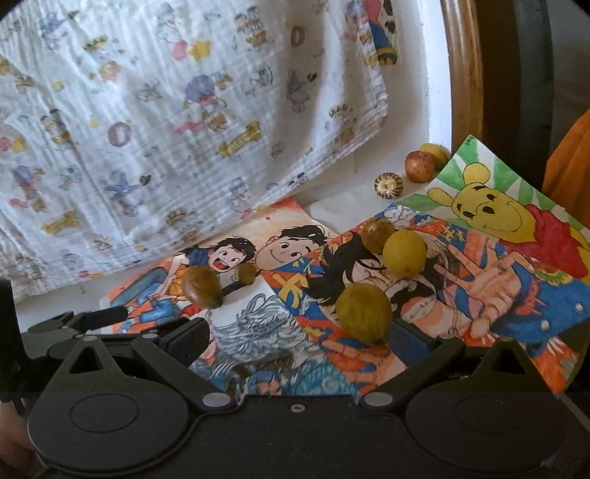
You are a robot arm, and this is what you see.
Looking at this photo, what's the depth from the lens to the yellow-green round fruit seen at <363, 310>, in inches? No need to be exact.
10 inches

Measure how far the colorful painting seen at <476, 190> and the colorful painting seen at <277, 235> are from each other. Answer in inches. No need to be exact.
15 inches

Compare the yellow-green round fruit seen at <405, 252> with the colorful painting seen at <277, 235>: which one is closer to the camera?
The yellow-green round fruit

